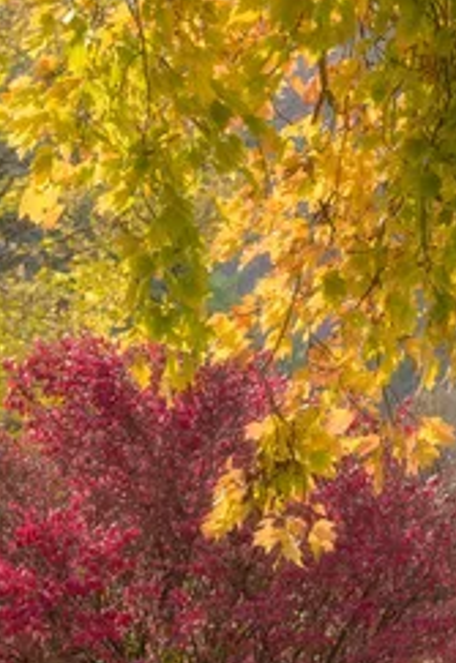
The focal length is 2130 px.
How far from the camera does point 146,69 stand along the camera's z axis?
6439 millimetres

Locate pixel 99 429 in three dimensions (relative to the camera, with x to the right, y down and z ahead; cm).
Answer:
(-66, 51, 1099)

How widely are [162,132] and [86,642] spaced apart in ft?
12.6

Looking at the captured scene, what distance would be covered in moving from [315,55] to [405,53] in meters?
0.39

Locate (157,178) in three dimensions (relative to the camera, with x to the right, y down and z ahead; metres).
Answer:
(-0.23, -0.50, 6.92)

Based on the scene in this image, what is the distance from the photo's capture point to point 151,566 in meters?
10.9

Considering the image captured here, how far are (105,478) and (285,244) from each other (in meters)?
3.03

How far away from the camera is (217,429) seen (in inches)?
432

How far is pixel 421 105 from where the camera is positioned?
6.85m

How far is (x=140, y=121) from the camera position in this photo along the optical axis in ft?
24.5

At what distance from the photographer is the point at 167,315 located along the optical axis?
670cm

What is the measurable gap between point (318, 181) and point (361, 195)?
195 mm

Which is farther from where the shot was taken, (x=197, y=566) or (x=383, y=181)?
(x=197, y=566)

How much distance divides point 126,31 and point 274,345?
1247mm

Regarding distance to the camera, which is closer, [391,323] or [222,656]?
[391,323]

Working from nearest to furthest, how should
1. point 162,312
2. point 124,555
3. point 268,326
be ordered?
point 162,312, point 268,326, point 124,555

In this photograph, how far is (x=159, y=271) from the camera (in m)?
6.78

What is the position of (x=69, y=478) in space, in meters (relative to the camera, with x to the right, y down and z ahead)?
(-0.82, 0.76, 11.02)

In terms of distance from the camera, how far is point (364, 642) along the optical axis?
1081 cm

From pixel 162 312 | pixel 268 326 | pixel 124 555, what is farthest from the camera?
pixel 124 555

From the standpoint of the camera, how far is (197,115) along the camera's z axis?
22.5 ft

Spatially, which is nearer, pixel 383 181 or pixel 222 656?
pixel 383 181

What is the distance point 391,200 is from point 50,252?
53.3 feet
